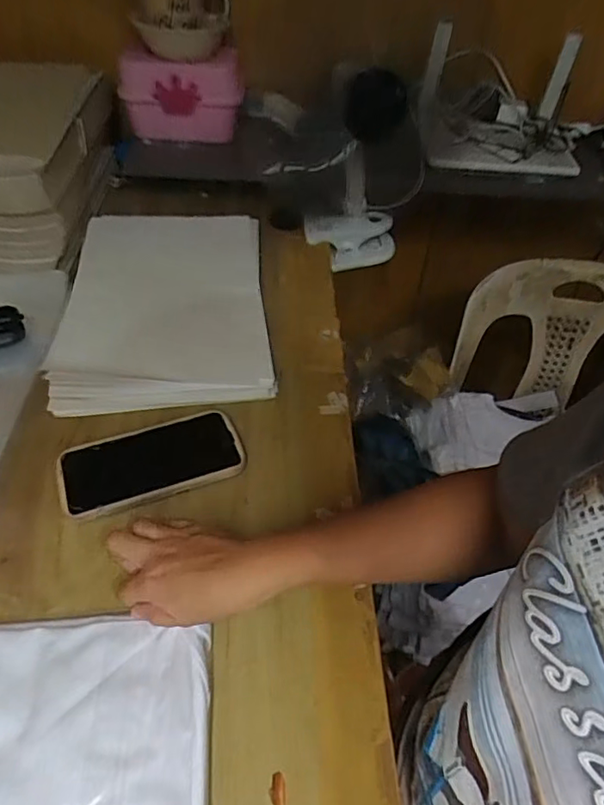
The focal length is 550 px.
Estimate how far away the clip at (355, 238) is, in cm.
81.2
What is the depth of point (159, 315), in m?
0.643
